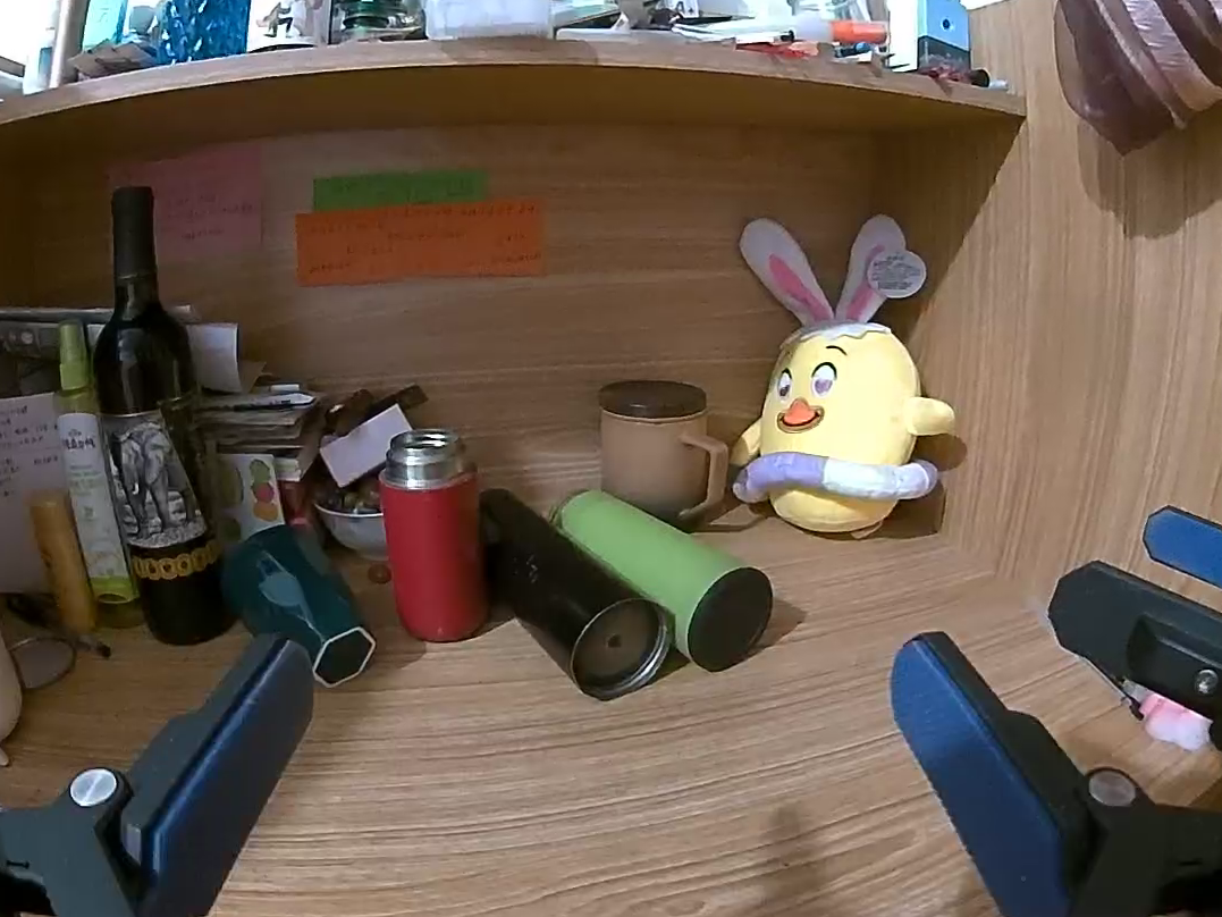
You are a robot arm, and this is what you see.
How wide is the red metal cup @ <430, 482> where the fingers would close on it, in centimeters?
It's about 5.7 centimeters across.
